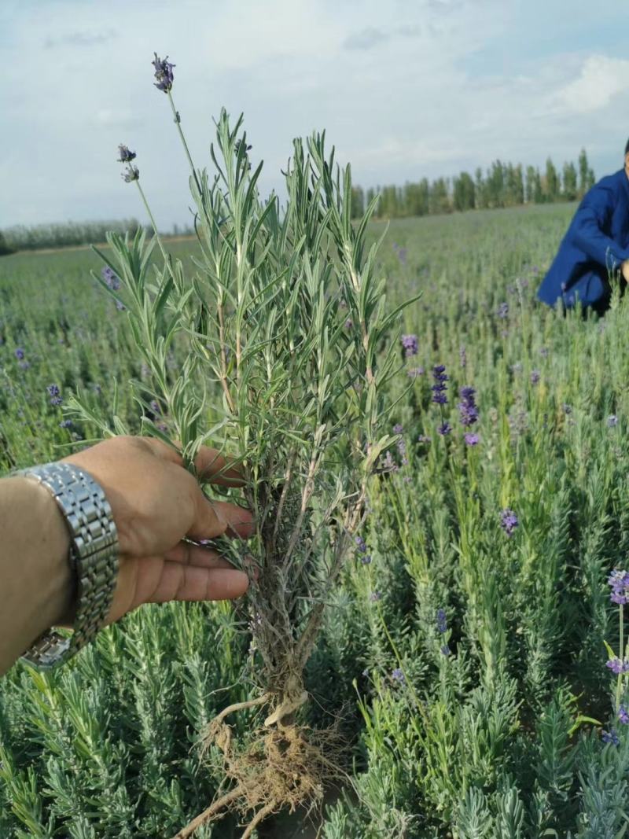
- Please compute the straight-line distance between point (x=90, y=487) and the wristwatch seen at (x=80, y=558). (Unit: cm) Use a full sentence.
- The wristwatch seen at (x=80, y=558) lies at a distance from point (x=90, y=487) of about 2.6 cm.
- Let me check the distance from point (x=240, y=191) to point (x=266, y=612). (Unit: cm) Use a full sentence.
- The vector from point (x=240, y=191) to point (x=266, y=612) has a length of 17.9 cm.
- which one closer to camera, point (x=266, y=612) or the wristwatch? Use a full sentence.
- Comparing how far point (x=266, y=612) and the wristwatch are from the camera, the nearer is the wristwatch.
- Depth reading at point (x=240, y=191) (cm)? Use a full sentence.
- The camera sees point (x=240, y=191) at a depth of 37.6 cm.
